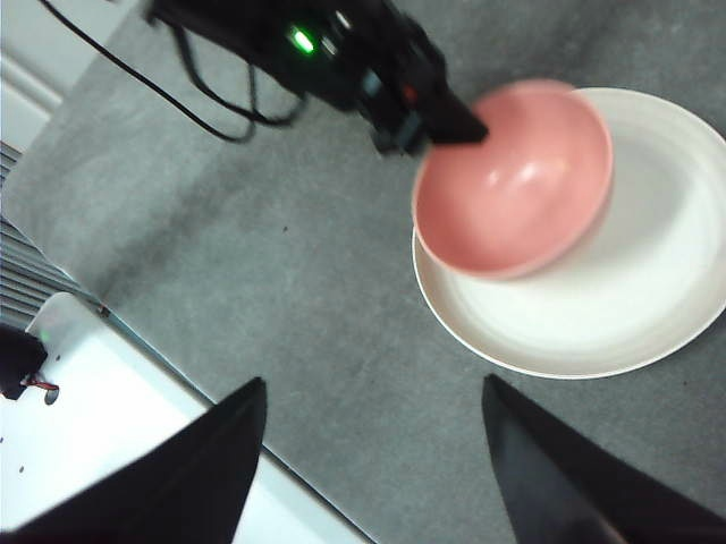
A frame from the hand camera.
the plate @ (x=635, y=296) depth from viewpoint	12 in
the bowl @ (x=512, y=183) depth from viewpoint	13 in
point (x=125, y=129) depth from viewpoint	25 in
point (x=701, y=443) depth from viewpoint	11 in
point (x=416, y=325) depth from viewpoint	15 in
